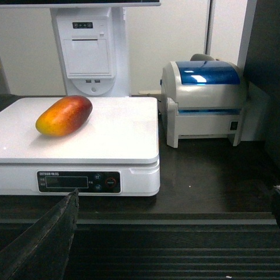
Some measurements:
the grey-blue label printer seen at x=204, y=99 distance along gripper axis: 40.8 cm
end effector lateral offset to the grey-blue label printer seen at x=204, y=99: right 10.2 cm
